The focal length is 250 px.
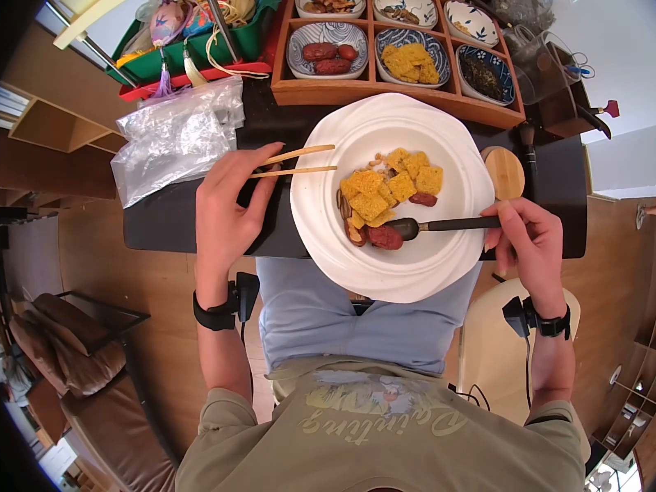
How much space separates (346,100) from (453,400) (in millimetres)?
435

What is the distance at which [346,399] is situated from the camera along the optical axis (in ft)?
0.927

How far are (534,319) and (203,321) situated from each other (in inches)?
16.78

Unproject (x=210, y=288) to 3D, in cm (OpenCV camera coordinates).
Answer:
(-13.2, 4.8, 26.0)

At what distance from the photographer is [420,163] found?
0.257 metres

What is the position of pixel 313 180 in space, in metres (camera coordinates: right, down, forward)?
(-0.014, -0.063, 0.240)

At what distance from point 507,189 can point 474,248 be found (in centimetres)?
10.7

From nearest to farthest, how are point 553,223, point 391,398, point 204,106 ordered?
point 553,223, point 204,106, point 391,398

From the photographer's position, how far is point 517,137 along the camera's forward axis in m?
0.279

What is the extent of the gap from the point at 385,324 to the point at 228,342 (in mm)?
273

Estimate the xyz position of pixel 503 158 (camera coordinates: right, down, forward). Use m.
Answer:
(0.229, -0.116, 0.259)

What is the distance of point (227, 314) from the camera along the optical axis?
11.21 inches

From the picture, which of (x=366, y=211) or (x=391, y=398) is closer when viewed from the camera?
(x=366, y=211)

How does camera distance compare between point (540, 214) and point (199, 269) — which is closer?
point (540, 214)

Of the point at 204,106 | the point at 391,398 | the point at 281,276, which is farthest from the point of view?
the point at 281,276

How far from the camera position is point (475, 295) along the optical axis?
0.598 m

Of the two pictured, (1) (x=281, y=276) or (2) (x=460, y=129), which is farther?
(1) (x=281, y=276)

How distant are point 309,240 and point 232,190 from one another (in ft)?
0.288

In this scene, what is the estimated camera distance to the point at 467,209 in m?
0.242

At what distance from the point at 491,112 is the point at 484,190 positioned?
0.109m

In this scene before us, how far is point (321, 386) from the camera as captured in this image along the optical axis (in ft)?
1.053

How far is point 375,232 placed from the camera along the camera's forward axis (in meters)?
0.251

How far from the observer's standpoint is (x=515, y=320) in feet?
0.853
